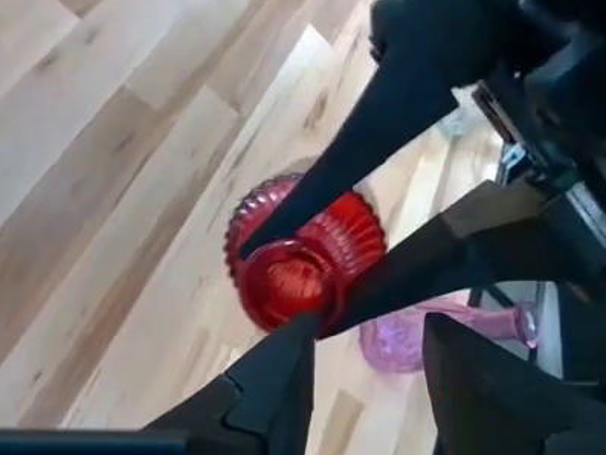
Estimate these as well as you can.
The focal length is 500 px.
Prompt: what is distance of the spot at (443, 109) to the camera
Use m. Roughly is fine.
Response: The spot at (443, 109) sits about 0.12 m away.

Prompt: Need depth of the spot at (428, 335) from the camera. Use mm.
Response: 99 mm.

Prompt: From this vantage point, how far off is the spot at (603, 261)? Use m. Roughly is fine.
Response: 0.12 m, roughly.

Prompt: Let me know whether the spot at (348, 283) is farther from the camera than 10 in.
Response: no

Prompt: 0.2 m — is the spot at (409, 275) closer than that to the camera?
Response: yes

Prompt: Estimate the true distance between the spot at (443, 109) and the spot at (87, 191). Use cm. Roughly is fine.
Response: About 27 cm apart.

